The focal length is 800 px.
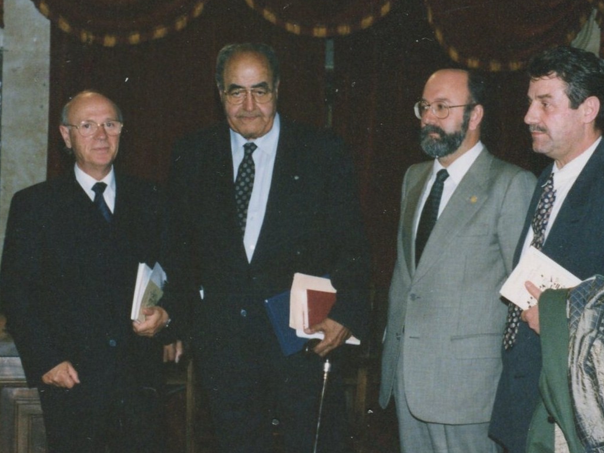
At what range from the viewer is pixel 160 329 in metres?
2.81

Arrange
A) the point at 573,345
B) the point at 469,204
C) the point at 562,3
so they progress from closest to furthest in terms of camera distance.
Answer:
the point at 573,345
the point at 469,204
the point at 562,3

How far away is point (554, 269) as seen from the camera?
6.69ft

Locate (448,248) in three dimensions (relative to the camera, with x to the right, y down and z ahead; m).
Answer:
(0.47, 0.07, 2.55)

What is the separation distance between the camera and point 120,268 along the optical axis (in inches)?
108

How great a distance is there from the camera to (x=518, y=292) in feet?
6.93

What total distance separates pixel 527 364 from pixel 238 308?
3.16 feet

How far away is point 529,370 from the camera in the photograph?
2.22 meters

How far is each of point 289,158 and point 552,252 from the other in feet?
3.25

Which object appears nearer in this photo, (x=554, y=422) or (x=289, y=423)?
(x=554, y=422)

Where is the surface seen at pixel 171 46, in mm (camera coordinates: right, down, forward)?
(-800, -1110, 4934)

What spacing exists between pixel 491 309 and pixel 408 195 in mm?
558

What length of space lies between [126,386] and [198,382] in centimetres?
127

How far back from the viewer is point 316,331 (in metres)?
2.66

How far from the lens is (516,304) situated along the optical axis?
2.15 m

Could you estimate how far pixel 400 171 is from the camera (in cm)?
513

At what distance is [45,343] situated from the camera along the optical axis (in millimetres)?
2675

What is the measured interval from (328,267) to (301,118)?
237 cm

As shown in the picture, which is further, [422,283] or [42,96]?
[42,96]

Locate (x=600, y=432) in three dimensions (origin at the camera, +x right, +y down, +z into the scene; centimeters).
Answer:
(70, 48, 185)

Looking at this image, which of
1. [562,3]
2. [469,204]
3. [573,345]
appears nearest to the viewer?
[573,345]

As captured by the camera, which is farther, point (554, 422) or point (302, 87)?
point (302, 87)

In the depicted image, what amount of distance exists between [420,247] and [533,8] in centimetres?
272
